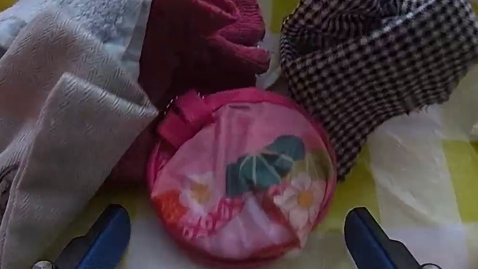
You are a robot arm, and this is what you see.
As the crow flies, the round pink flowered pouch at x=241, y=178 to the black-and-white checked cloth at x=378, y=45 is 2.7 inches.
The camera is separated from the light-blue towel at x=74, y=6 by 3.7 inches.
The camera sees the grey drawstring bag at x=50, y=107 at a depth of 3.2 inches.
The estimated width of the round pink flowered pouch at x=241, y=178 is 2.9 inches.
